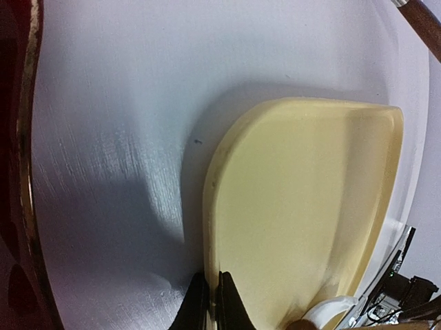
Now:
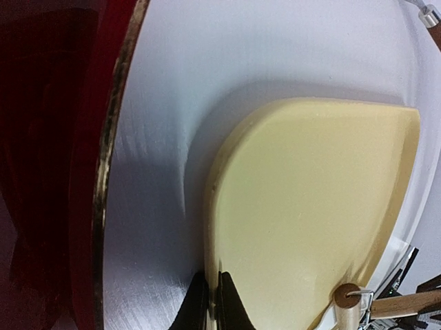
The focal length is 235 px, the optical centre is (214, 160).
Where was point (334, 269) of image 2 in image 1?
[322, 267]
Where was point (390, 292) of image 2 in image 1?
[391, 275]
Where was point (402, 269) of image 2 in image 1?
[400, 250]
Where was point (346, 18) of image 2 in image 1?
[303, 8]
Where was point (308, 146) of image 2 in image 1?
[268, 155]
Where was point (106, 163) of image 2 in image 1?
moved
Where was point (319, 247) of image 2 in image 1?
[300, 252]
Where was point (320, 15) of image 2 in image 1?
[269, 10]
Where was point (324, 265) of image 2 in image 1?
[309, 267]
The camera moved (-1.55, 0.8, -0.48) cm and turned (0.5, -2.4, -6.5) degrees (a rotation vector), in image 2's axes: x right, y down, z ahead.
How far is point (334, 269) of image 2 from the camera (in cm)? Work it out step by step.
In image 1: (322, 267)
Lens distortion: too large to triangulate
Estimated depth ≈ 16.4 cm
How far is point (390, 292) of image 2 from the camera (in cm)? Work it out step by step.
In image 1: (391, 275)
Lens distortion: too large to triangulate
Estimated depth ≈ 39.6 cm
